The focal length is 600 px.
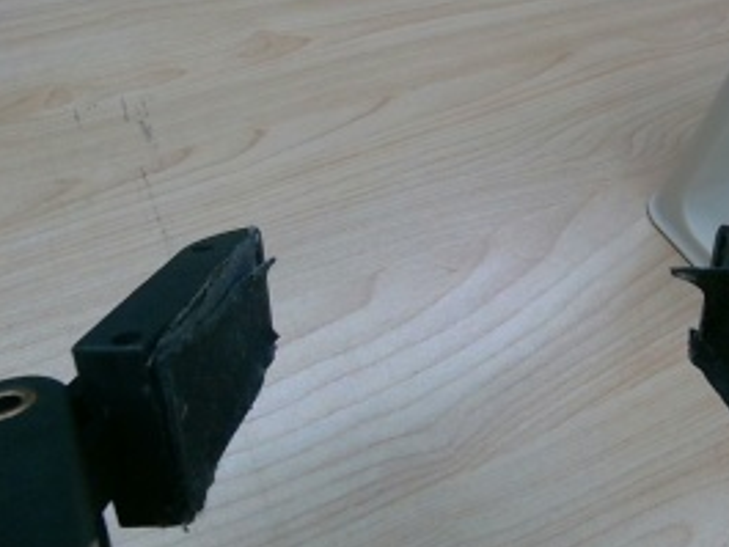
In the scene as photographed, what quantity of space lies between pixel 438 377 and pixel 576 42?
0.762 feet

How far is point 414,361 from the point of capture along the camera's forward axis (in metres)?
0.216

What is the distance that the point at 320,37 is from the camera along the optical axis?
1.094 ft

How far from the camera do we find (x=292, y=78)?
0.312 meters

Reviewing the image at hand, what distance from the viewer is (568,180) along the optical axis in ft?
0.881

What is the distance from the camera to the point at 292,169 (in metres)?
0.274

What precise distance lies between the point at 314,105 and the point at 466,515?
204mm

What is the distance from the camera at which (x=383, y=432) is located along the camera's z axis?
0.660 ft

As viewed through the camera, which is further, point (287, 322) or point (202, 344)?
point (287, 322)

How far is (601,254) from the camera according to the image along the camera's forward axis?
243mm

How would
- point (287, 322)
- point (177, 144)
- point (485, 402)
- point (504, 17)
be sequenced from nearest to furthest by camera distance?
point (485, 402) < point (287, 322) < point (177, 144) < point (504, 17)

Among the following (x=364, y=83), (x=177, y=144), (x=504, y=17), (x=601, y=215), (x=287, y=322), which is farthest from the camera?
(x=504, y=17)

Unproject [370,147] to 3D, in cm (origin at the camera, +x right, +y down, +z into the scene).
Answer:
(0.3, -5.9, 28.2)

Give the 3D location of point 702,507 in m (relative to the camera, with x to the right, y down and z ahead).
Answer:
(0.111, 0.077, 0.181)

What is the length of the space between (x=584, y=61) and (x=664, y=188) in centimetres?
11.3

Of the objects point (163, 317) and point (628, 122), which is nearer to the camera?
point (163, 317)

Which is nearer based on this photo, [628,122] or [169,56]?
[628,122]

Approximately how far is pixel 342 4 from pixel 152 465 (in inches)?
13.00

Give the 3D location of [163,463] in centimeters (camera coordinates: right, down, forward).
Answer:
(-2.4, 2.4, 7.7)

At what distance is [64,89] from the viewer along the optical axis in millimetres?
306

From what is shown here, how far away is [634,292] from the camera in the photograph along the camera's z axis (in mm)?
231

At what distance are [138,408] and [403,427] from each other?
137mm

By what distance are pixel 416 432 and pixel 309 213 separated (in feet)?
0.349
